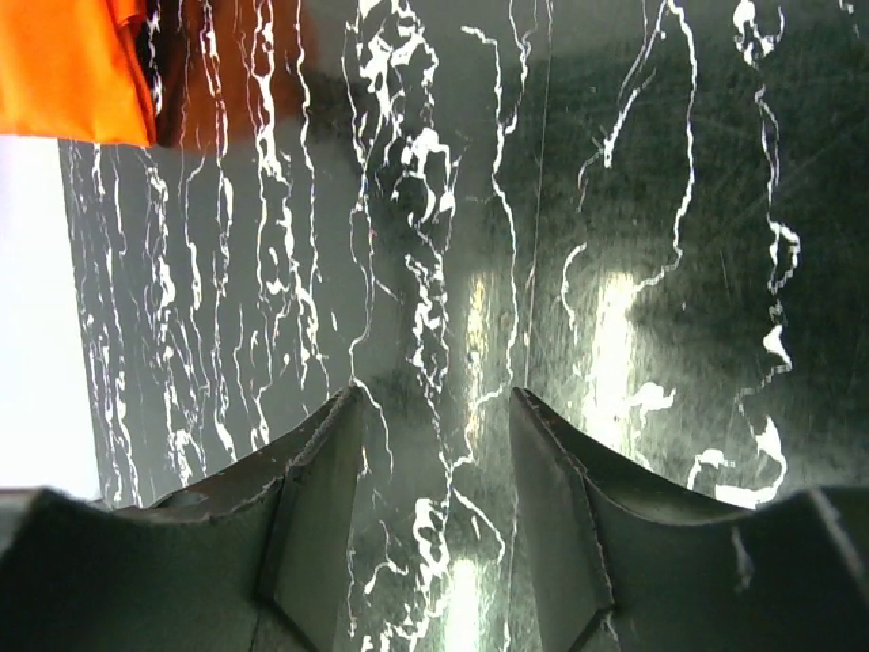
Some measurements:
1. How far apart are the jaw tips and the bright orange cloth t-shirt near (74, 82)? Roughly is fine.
Roughly 17 inches
